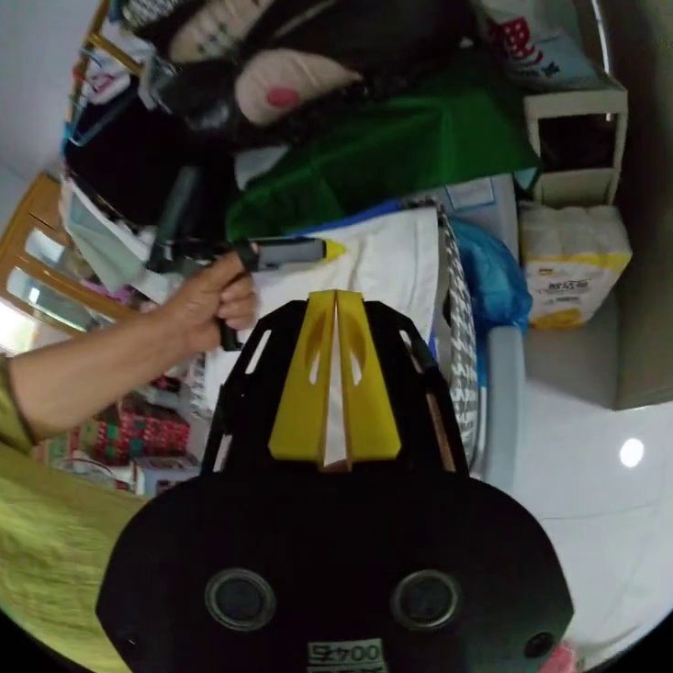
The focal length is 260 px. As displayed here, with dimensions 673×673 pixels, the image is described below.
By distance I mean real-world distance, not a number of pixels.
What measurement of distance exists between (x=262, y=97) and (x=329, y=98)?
0.372ft

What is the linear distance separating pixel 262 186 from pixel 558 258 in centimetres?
77.2

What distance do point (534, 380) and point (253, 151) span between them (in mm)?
1486

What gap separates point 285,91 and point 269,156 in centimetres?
16.1

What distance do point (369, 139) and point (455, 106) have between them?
0.14 metres

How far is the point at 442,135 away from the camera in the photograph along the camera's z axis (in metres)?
0.28

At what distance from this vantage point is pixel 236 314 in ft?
0.88

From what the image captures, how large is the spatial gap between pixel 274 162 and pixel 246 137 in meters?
0.08

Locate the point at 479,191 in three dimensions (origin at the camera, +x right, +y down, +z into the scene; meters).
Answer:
(0.270, -0.265, 0.385)

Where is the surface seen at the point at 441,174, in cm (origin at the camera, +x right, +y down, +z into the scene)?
(16.0, -24.1, 32.0)

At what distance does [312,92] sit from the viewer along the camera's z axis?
0.29 m

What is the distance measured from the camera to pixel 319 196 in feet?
1.45

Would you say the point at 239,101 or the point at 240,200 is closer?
the point at 239,101

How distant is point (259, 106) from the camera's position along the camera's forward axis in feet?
1.02

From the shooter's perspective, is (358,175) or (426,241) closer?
(426,241)

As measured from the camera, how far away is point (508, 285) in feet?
1.42

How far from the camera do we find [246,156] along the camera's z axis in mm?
451

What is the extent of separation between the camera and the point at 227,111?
32.6 cm

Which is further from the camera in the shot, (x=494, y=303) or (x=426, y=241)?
(x=494, y=303)

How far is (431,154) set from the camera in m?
0.31

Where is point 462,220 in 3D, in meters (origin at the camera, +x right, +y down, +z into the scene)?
(0.256, -0.229, 0.447)
